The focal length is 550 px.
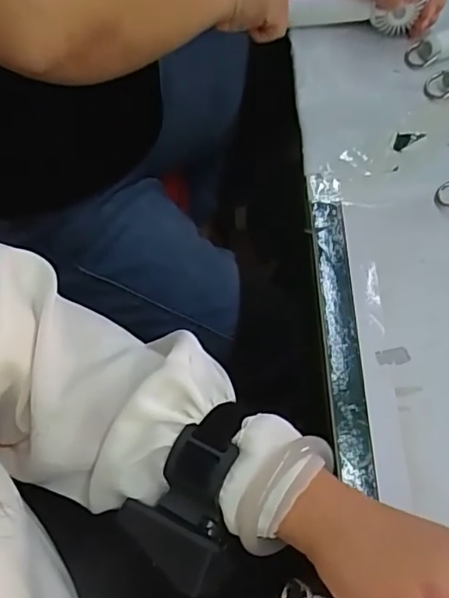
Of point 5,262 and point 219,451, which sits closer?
point 219,451

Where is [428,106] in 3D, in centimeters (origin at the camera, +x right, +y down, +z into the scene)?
(18.8, -17.7, 51.9)

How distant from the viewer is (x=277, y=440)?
28.4cm

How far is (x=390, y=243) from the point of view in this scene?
42.9 centimetres

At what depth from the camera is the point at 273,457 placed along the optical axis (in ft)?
0.911

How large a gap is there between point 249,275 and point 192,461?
86.0 cm

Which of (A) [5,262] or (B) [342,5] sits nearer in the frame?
(A) [5,262]

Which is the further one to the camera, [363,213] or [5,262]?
[363,213]

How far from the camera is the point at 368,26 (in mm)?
577

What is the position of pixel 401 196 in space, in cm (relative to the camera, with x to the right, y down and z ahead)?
(14.6, -8.4, 45.8)

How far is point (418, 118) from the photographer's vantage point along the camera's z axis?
512 mm

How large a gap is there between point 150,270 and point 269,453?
411 mm

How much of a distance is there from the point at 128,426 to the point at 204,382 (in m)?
0.050

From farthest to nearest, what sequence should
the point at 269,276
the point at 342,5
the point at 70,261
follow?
the point at 269,276
the point at 70,261
the point at 342,5

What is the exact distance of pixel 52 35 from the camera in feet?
1.078

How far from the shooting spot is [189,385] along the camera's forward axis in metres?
0.300

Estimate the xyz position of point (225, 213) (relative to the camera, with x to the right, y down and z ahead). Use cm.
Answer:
(0.3, -15.5, 103.9)

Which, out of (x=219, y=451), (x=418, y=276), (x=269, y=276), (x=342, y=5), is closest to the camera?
(x=219, y=451)

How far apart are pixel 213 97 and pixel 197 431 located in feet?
1.959

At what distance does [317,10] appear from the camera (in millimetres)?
571

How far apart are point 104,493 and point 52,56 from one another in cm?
25.6

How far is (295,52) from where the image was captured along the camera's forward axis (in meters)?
0.568

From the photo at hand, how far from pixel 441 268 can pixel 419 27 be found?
0.279 m
